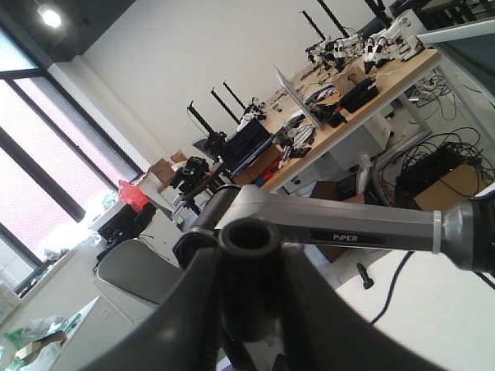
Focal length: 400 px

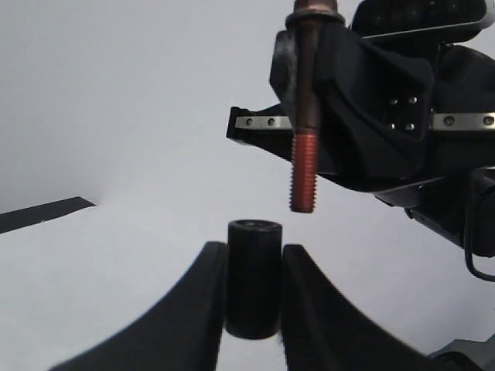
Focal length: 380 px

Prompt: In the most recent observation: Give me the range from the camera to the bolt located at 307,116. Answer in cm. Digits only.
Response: 13

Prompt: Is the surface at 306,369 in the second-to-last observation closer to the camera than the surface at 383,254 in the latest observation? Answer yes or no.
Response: yes

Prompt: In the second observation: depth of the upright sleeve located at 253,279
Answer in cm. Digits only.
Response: 11

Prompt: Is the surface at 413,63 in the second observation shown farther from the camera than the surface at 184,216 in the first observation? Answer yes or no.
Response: no

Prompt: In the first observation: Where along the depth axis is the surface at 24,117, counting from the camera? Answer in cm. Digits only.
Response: 431

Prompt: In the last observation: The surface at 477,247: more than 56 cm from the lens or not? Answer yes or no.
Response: no

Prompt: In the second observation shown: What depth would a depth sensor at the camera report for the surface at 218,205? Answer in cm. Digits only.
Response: 77

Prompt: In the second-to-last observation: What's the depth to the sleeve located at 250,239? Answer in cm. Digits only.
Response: 12

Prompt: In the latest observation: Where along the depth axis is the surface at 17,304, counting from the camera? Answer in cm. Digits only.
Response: 48

